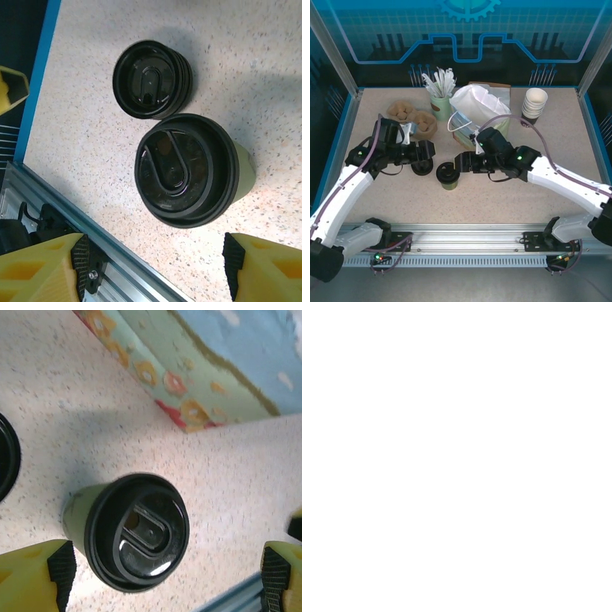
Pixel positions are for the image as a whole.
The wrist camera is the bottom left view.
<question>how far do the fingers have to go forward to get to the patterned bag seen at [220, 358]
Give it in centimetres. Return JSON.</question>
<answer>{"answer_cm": 19}</answer>
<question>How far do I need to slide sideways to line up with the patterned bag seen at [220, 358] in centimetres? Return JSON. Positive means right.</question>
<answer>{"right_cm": 5}</answer>
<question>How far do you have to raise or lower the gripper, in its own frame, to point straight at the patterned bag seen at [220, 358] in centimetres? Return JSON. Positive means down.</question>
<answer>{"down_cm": -3}</answer>
